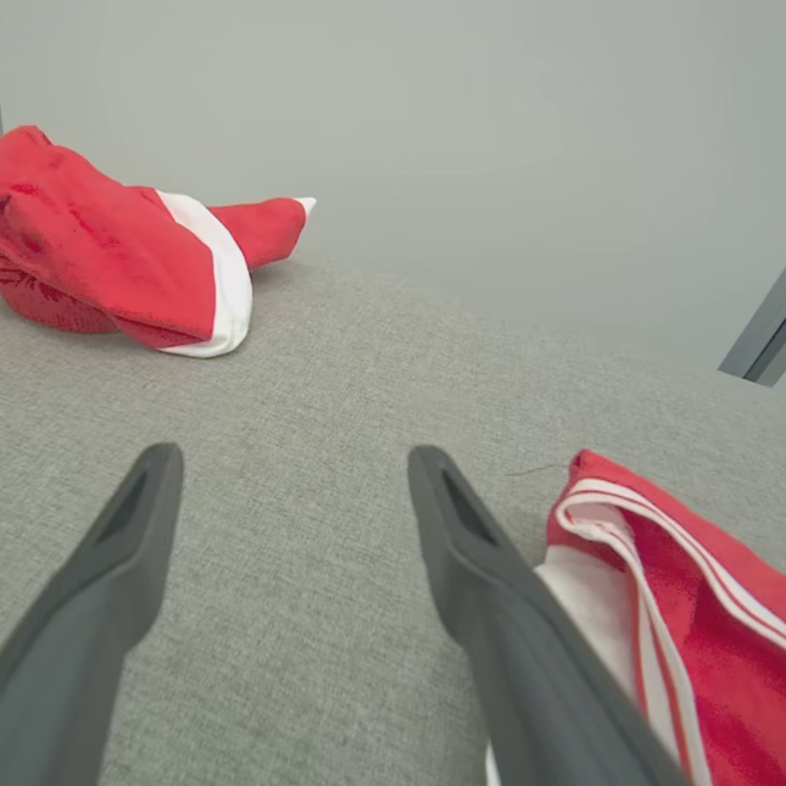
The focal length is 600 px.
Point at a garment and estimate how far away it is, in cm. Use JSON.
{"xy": [113, 257], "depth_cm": 27.5}
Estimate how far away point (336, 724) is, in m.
0.166
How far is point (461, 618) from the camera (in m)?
0.080
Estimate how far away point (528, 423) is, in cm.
28.7
